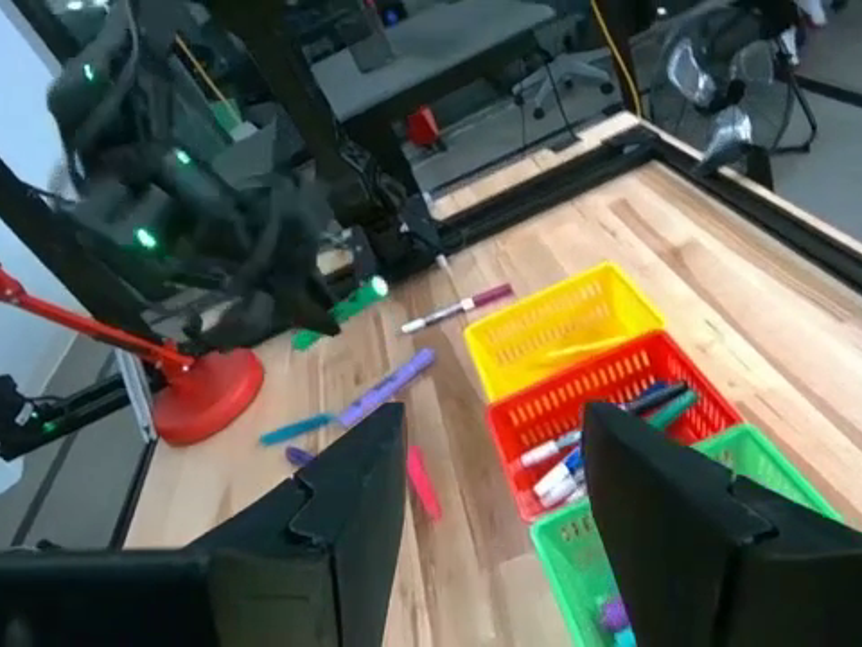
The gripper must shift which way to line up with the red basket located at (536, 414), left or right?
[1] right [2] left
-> 1
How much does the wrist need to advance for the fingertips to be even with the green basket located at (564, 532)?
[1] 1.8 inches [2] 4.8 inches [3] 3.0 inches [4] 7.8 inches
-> 4
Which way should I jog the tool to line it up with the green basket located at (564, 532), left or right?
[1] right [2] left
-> 1
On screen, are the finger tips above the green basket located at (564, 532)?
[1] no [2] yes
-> 2
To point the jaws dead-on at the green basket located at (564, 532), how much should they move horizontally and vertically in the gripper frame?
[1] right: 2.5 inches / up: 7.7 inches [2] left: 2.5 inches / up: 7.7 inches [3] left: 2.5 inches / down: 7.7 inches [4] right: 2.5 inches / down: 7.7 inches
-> 4
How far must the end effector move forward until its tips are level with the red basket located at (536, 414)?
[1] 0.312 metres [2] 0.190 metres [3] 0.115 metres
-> 1
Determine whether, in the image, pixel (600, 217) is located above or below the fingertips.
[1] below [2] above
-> 2
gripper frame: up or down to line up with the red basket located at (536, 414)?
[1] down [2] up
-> 1
